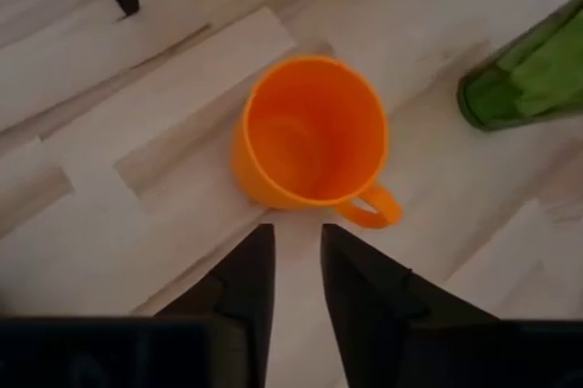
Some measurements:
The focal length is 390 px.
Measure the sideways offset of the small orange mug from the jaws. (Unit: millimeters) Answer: Right: 25 mm
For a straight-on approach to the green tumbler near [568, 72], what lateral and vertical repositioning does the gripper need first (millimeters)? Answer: Right: 184 mm; up: 36 mm
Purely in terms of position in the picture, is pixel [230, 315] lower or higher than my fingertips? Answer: Lower
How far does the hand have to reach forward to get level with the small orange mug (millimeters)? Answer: About 197 mm
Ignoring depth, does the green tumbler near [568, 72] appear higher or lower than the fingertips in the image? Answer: Higher
